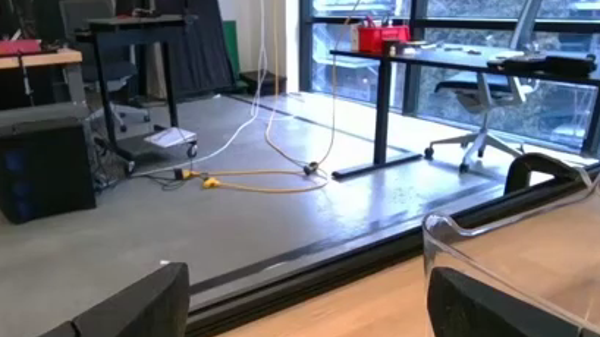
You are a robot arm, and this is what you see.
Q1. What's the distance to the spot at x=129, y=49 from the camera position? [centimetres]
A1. 335.3 centimetres.

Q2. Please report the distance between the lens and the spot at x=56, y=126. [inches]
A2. 93.4 inches.

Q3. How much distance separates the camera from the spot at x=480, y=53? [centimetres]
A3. 246.5 centimetres.

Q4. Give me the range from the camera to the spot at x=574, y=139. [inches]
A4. 131.2 inches.

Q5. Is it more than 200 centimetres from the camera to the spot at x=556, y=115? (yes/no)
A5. Yes.

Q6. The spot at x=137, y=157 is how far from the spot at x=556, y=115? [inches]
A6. 113.4 inches.

